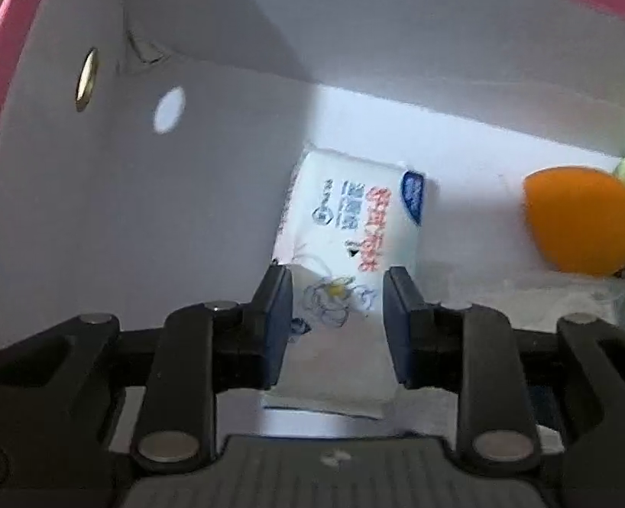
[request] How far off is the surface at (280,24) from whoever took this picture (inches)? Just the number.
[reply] 6.3
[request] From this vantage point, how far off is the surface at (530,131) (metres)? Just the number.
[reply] 0.217
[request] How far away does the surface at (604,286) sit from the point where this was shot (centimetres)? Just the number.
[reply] 19.2
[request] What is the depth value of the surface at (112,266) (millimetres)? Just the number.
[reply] 181
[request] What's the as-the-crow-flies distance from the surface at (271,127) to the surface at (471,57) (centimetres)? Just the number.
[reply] 7.4
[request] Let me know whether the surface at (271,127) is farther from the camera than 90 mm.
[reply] yes
